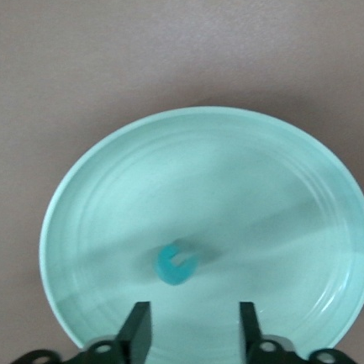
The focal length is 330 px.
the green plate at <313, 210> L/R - Right
